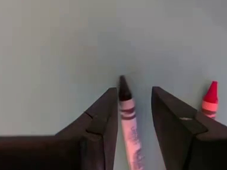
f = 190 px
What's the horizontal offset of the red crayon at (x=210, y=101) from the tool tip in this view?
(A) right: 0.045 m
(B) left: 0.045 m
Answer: (A)
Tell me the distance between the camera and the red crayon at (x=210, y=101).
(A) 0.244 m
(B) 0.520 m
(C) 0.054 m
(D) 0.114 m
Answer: (D)
